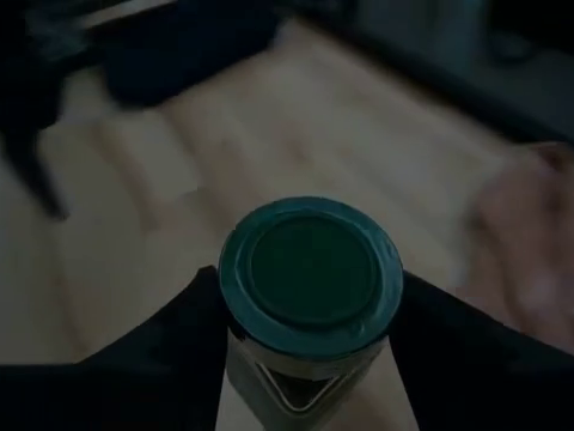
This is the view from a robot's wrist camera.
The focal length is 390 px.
For this photo, is the green lid located at (312,273) or the point at (523,211) closer to the camera?
The green lid located at (312,273).
Depth reading at the point at (480,113)? Round it. Say it as you would aloud.
Thirty-eight centimetres.
Need depth of the point at (538,248) from the camera. Round it. Say it as you would aloud.
Twenty-six centimetres.
I want to know how far the point at (195,42) is from the camera. Round it. Say it as you would aloud.
Forty-eight centimetres.
